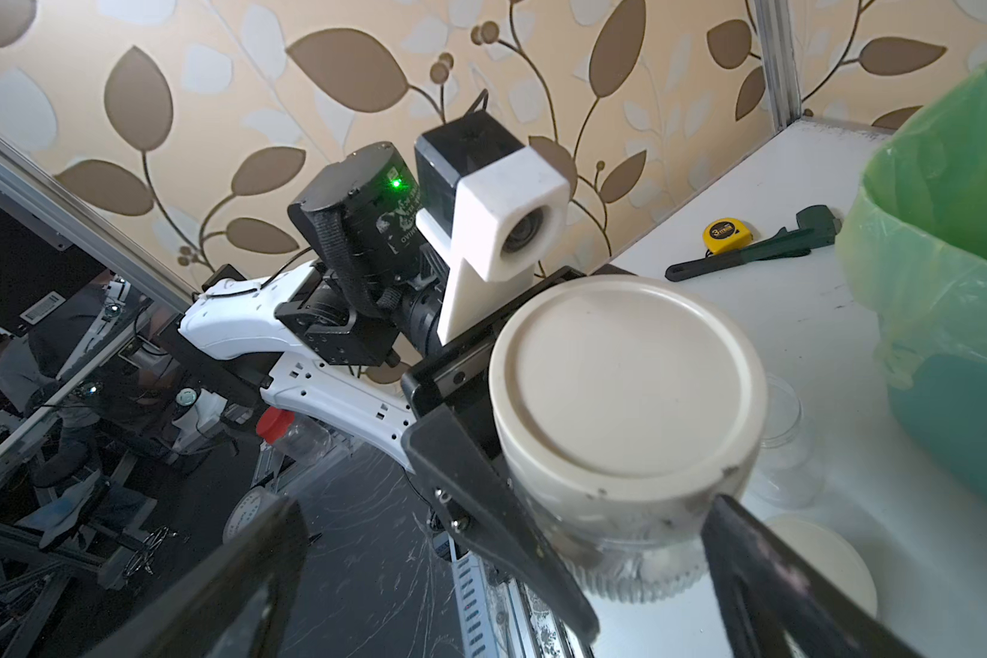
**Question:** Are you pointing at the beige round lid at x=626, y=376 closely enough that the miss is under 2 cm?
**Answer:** No

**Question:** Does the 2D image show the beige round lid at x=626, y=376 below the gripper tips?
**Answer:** No.

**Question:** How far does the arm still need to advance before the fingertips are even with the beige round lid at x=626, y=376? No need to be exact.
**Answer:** Close to 4 cm.

